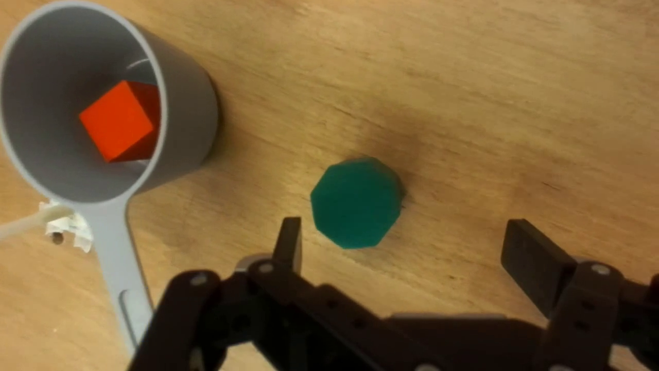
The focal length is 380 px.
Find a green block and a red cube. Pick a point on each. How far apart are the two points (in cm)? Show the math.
Green block: at (354, 203), depth ≈ 15.7 cm
Red cube: at (117, 122), depth ≈ 18.3 cm
Difference in the image plane ≈ 11.9 cm
Depth difference = 18.3 - 15.7 = 2.6 cm
Straight-line distance = sqrt(difference in the image plane^2 + depth difference^2) = sqrt(11.9^2 + 2.6^2) = 12.2 cm
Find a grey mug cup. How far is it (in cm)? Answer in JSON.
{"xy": [190, 108], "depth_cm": 17.2}
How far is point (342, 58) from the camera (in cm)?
19.2
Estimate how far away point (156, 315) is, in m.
0.093
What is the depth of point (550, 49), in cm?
17.2
